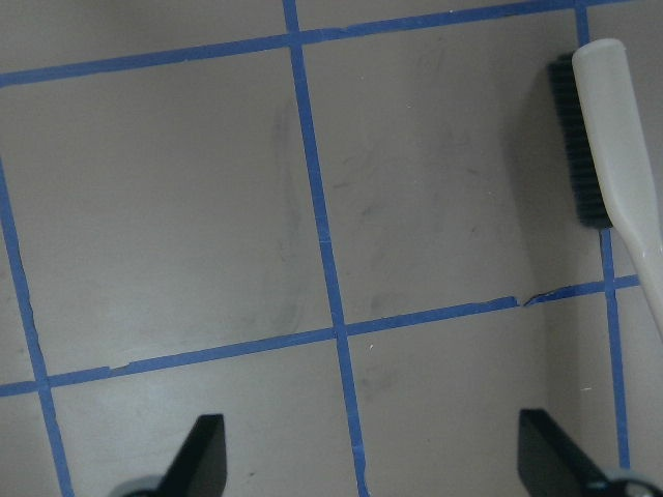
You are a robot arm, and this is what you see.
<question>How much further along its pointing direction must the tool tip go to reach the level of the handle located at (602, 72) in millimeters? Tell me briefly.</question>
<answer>The handle located at (602, 72) is 204 millimeters ahead.</answer>
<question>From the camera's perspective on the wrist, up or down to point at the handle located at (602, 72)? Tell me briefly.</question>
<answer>Move up in the image.</answer>
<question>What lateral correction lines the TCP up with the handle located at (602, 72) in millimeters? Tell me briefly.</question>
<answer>Roughly 180 millimeters right.</answer>
